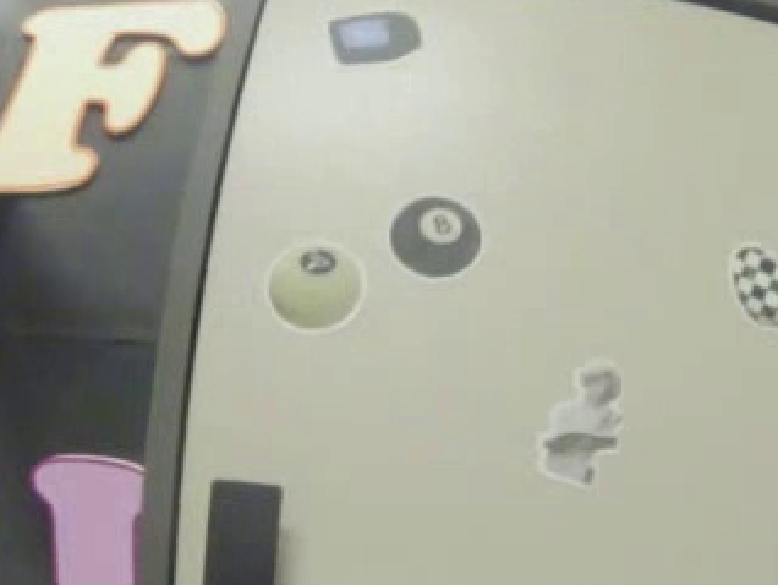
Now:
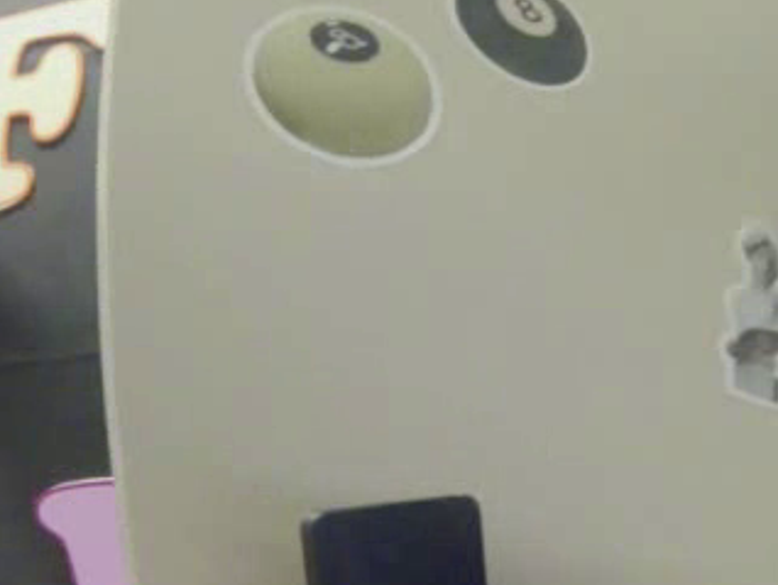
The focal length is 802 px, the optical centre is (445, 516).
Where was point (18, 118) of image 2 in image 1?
[94, 106]
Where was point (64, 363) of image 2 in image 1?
[84, 344]
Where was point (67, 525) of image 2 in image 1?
[58, 495]
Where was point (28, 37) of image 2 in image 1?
[119, 29]
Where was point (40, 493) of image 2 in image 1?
[38, 461]
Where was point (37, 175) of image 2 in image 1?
[101, 163]
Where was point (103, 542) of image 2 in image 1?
[93, 521]
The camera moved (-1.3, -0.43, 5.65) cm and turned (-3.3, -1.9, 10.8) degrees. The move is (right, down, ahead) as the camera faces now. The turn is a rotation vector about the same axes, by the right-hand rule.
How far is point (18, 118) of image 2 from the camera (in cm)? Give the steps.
Match in image 1: (94, 106)
Lens distortion: too large to triangulate
Estimated depth ≈ 69.0 cm
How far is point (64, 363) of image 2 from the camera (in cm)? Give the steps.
Match in image 1: (84, 344)
Lens distortion: too large to triangulate
Estimated depth ≈ 72.3 cm
